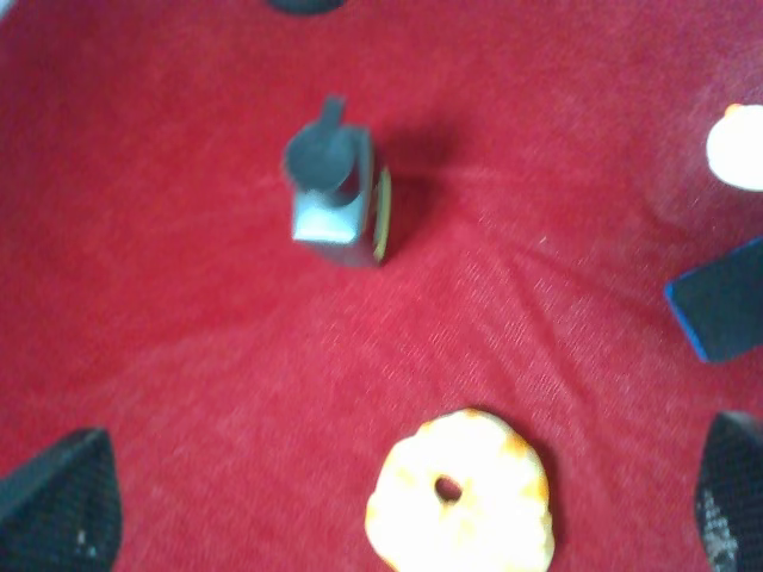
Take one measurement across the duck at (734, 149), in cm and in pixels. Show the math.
True span ≈ 4.9 cm
Edge pixels: (734, 104), (734, 186)
Apparent span = 186 - 104 = 82 px
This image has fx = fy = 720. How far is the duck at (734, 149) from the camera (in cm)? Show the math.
Distance from the camera = focal length · true span / apparent span = 720 · 4.9 / 82 = 43.0 cm
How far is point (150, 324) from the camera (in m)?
0.471
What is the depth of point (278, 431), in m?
0.464
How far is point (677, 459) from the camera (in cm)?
42.7
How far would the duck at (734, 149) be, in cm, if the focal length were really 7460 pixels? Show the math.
Distance from the camera = focal length · true span / apparent span = 7460 · 4.9 / 82 = 445.8 cm
